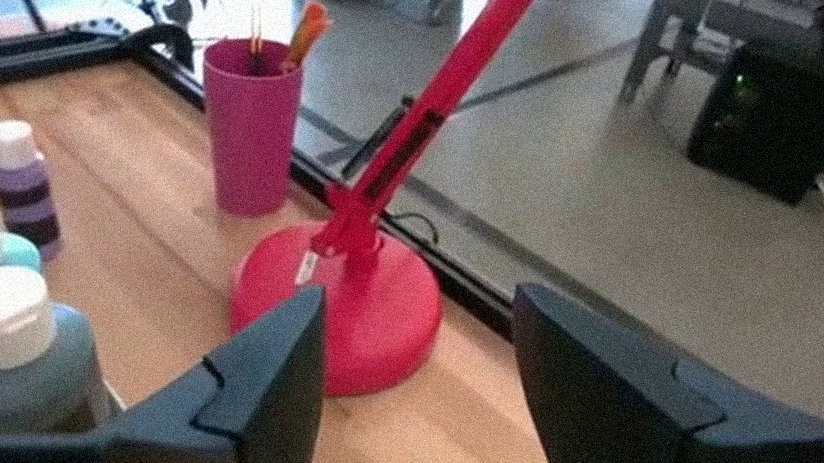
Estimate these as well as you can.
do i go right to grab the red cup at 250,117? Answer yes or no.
no
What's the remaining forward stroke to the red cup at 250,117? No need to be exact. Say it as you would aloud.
fourteen inches
